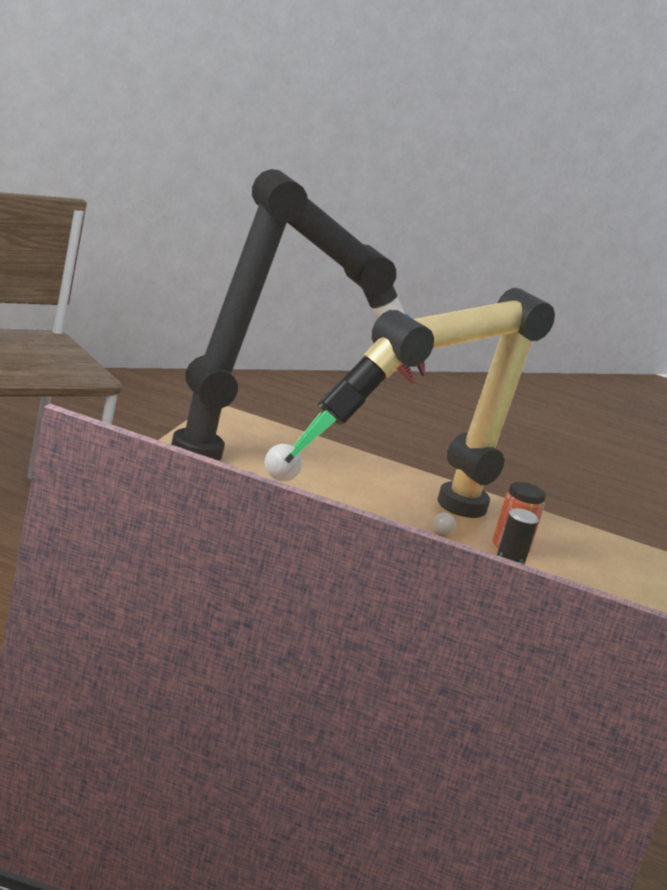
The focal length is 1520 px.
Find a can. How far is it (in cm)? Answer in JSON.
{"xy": [518, 535], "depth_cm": 267.4}
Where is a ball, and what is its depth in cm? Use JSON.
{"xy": [444, 524], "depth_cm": 283.5}
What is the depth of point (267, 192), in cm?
274.9
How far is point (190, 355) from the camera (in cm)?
570.1
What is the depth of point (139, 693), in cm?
250.5
